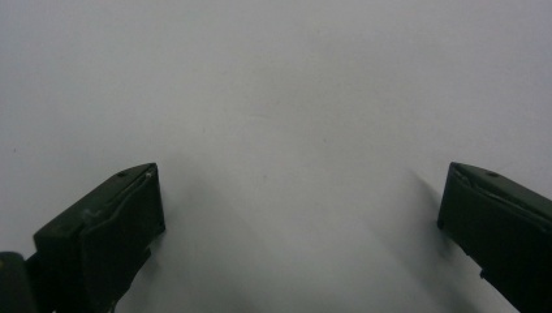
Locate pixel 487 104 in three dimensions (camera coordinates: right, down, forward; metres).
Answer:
(0.086, -0.021, 0.114)

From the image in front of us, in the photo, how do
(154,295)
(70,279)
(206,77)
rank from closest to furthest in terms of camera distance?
(70,279) < (154,295) < (206,77)

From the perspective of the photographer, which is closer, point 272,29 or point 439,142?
point 439,142

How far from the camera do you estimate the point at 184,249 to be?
95 millimetres

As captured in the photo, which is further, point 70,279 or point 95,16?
point 95,16

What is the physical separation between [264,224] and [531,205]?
0.071m

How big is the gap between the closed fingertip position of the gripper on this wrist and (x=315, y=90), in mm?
35

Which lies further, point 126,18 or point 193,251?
point 126,18

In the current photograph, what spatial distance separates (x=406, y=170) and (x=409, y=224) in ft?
0.066

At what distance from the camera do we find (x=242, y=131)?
4.34 inches

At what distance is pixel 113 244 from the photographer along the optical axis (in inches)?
2.48

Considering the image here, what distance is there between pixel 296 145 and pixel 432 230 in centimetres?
5.7

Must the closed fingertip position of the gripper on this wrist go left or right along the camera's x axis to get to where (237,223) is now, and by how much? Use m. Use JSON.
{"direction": "left", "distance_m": 0.022}

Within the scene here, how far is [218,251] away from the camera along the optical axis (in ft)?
0.312

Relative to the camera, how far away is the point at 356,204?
3.94 inches

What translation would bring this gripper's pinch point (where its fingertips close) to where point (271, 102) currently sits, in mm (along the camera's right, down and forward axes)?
(-11, -28, 3)

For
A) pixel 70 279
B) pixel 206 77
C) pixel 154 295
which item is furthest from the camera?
pixel 206 77

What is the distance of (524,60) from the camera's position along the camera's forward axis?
0.122 metres

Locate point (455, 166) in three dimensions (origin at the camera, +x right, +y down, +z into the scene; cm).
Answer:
(5.1, 0.3, 8.0)

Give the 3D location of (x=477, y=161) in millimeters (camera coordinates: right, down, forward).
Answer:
(76, 2, 106)

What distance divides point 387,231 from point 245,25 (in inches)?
4.17

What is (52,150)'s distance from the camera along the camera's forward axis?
10.8 centimetres

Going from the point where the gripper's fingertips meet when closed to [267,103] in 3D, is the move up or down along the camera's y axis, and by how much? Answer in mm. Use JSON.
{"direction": "up", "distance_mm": 28}

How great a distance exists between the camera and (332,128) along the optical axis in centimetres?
11.0

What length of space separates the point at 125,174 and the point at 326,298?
0.233ft

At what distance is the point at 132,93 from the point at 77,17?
5.4 cm

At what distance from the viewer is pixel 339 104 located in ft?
0.375
